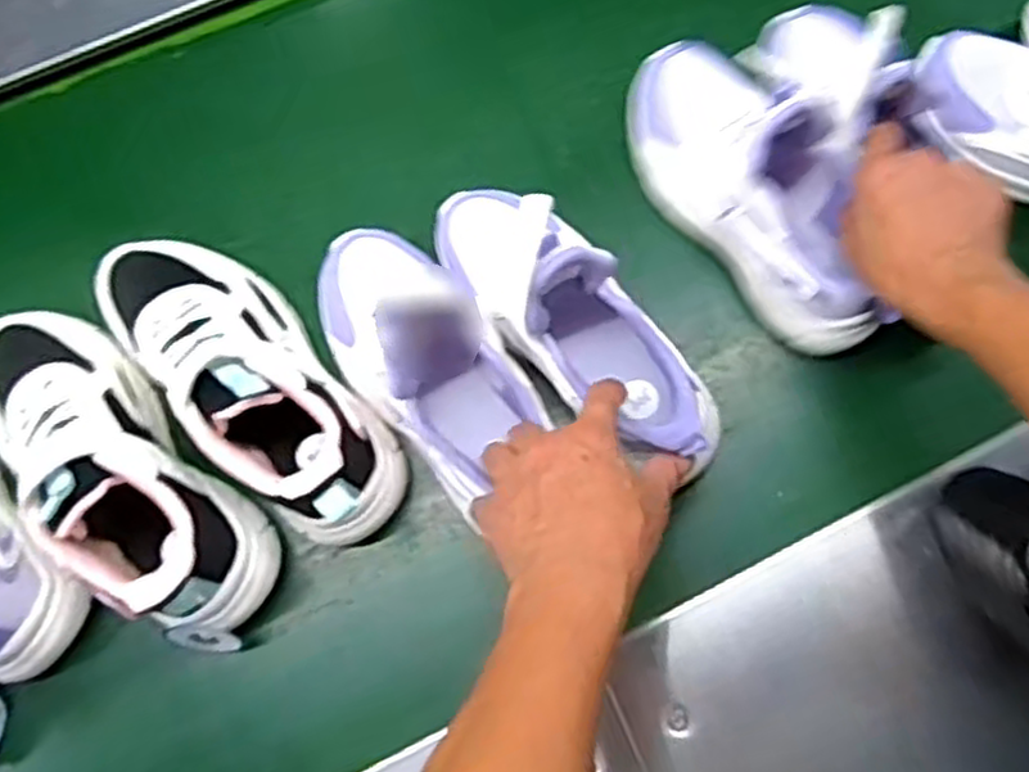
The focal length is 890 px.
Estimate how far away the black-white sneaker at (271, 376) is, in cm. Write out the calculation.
Edges: (133, 243), (372, 540)
Actual size across the view ≈ 25.1 cm
Size in the image = √((372 - 133)² + (540 - 243)²) = 381 px
Depth = focal length × actual size / size in the image = 890 × 25.1 / 381 = 58.6 cm
